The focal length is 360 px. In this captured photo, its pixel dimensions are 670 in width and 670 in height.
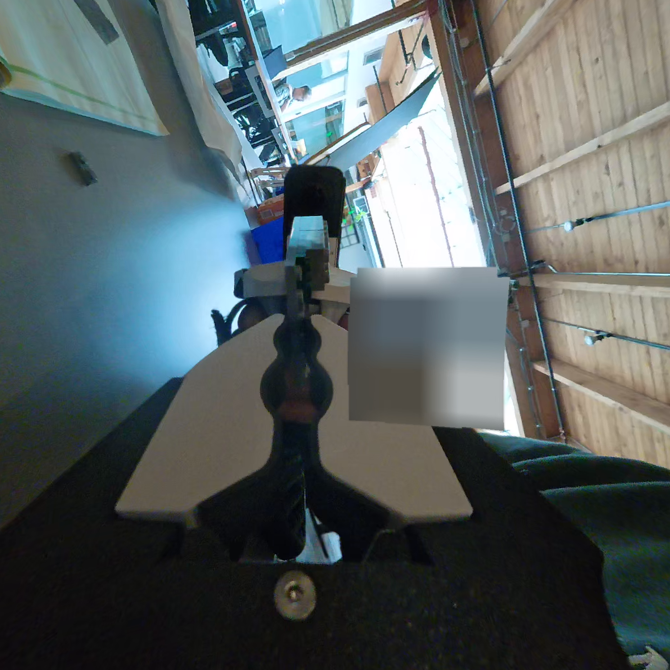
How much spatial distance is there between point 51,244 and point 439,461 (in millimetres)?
171

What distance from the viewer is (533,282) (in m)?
4.853

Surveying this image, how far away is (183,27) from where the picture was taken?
41.6 cm

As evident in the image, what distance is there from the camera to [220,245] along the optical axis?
1.320 feet

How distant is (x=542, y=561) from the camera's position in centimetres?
5.9

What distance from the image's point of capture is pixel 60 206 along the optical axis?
0.517ft

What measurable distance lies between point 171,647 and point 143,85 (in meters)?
0.393

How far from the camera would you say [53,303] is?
5.39 inches

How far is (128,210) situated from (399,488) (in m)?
0.235

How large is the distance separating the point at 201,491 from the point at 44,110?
21.0cm

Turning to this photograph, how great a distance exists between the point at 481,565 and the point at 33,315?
0.158m

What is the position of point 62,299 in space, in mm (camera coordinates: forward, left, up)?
(142, 115, 14)

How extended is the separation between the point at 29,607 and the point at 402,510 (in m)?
0.058

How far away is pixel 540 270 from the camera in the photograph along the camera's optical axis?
4.887 m

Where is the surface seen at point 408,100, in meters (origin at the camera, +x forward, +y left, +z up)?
(1.072, -0.197, 0.657)

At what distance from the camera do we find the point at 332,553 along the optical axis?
1.573ft

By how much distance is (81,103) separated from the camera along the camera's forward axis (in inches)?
7.71

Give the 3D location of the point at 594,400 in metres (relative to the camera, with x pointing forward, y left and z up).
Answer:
(4.582, -3.009, -0.797)
